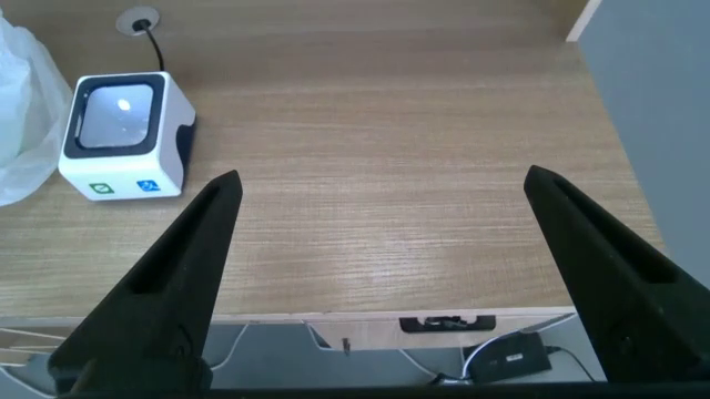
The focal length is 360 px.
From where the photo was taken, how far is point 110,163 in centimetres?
31.8

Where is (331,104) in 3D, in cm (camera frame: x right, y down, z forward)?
(-3.0, -11.0, 41.7)

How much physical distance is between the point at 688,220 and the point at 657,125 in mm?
392

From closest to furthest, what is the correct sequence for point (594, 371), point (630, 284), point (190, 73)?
point (630, 284), point (190, 73), point (594, 371)

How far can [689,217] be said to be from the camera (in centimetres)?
113.2

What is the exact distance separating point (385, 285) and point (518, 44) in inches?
14.26

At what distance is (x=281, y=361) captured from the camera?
0.872 m

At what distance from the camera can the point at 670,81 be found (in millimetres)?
1427

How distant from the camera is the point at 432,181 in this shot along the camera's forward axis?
37.0 cm

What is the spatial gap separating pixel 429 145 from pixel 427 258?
0.420ft

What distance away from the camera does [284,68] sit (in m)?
0.446

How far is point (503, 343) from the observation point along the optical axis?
0.933m

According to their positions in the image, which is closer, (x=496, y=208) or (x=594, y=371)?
(x=496, y=208)

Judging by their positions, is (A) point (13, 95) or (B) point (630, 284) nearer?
(B) point (630, 284)

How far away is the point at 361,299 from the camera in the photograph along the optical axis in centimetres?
31.5

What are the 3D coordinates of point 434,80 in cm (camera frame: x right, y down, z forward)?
(9.3, -14.4, 43.6)

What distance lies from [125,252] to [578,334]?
107.2 cm

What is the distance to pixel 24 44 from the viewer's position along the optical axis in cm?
37.9

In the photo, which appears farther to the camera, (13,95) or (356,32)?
(356,32)

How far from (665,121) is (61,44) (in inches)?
69.09

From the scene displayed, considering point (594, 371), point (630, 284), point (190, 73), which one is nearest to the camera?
point (630, 284)

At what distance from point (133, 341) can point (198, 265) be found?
0.93 inches

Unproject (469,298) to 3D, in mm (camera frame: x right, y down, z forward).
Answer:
(98, 87, 315)
